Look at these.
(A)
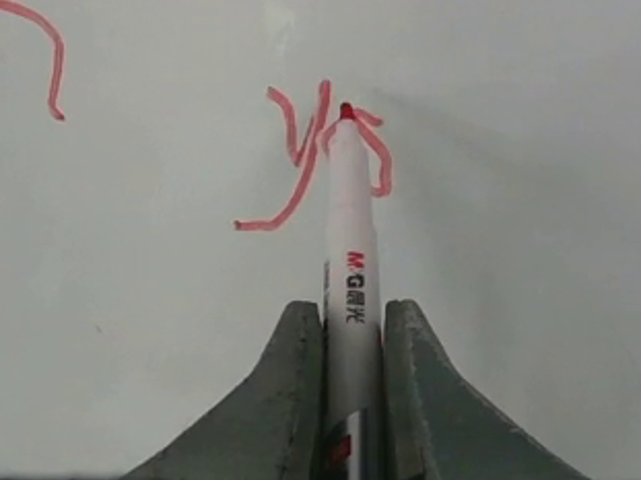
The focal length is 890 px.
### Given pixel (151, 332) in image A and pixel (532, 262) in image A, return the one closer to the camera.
Pixel (532, 262) in image A is nearer the lens.

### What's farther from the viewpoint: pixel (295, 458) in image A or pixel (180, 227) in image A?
That's pixel (180, 227) in image A.

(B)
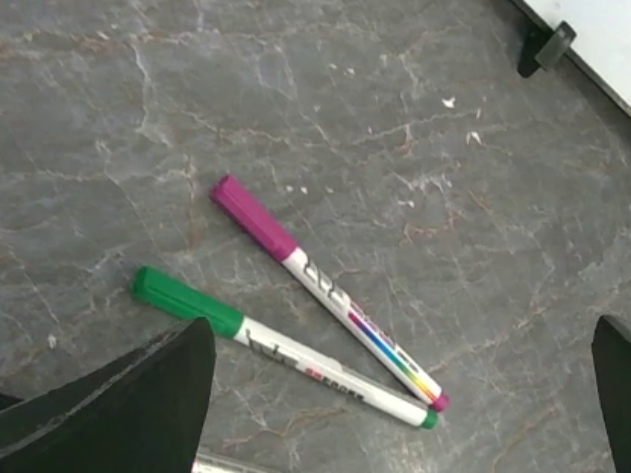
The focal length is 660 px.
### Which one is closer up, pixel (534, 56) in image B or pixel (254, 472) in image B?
Should be pixel (254, 472) in image B.

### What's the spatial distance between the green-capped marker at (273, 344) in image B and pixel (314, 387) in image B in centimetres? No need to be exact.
About 3 cm, straight-line.

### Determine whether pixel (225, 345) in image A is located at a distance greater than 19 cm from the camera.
Yep.

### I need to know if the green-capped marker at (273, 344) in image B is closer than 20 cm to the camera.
Nope.

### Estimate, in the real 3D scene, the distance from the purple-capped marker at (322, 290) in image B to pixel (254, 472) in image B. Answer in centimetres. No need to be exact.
Looks like 8 cm.

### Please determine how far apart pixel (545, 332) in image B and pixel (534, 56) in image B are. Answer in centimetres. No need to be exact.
approx 18 cm

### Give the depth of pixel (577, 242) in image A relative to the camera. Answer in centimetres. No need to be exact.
20 cm.

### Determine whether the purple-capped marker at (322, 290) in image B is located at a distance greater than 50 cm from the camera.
Nope.

